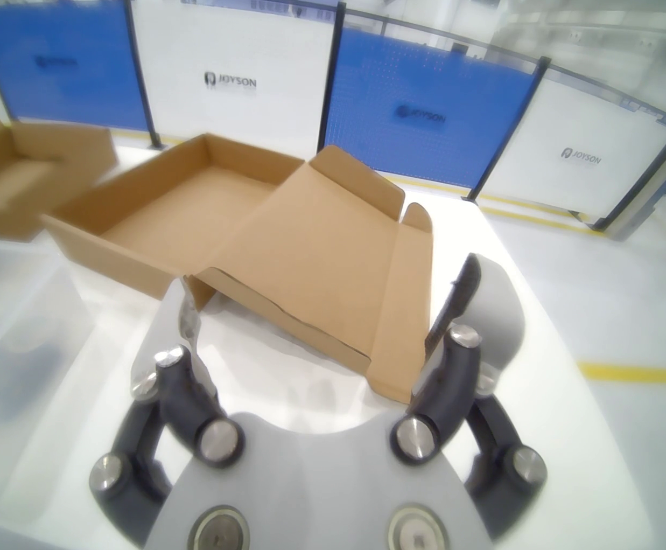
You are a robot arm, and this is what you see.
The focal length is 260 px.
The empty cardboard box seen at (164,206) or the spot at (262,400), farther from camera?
My answer is the empty cardboard box seen at (164,206).
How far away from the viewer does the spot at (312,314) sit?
Close to 26.3 centimetres.
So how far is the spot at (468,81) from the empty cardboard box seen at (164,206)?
Estimated: 233.2 centimetres.
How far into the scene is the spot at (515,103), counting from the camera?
Somewhere near 193.0 centimetres.
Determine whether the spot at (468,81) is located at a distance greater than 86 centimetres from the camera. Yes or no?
Yes.
